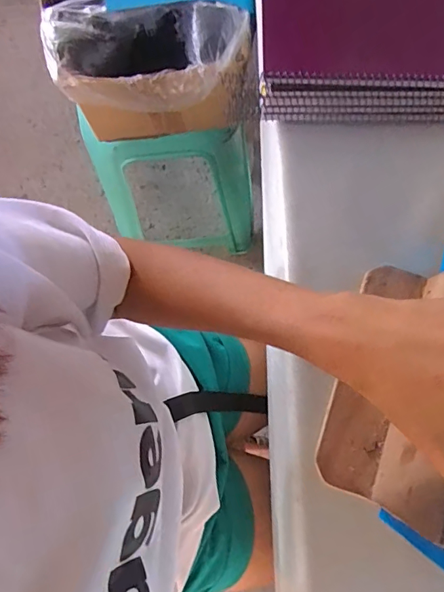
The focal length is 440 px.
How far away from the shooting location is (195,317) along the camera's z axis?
295mm

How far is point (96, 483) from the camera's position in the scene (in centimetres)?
22.8

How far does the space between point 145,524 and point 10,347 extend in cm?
14.5

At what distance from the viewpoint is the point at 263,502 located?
1.804 feet

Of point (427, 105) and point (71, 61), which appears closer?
point (427, 105)

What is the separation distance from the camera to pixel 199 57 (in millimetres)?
522

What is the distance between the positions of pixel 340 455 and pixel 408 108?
0.32 m

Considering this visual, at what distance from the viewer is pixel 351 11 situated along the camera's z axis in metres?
0.48

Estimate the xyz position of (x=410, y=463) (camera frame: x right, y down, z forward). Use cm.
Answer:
(13.8, 12.1, 31.8)

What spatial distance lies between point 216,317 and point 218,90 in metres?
0.41

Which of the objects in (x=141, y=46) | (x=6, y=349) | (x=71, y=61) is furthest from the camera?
(x=141, y=46)

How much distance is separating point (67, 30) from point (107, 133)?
0.16 meters

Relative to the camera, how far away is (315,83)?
0.37 meters

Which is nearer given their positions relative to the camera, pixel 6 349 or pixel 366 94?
pixel 6 349

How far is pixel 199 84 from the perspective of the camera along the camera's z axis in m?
0.55

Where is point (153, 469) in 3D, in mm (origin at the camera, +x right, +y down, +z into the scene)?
(-42, 108, 278)

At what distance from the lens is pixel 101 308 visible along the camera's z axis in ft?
1.07

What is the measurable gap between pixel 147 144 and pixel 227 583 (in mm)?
617

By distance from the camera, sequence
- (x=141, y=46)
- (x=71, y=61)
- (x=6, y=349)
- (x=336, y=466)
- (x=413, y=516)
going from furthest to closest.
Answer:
(x=141, y=46) → (x=71, y=61) → (x=336, y=466) → (x=413, y=516) → (x=6, y=349)

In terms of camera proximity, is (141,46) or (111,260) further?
(141,46)

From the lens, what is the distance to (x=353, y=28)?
0.50 meters

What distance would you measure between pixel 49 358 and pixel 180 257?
0.407 feet

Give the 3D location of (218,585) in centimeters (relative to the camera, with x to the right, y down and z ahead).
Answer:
(-0.3, 33.4, 51.9)
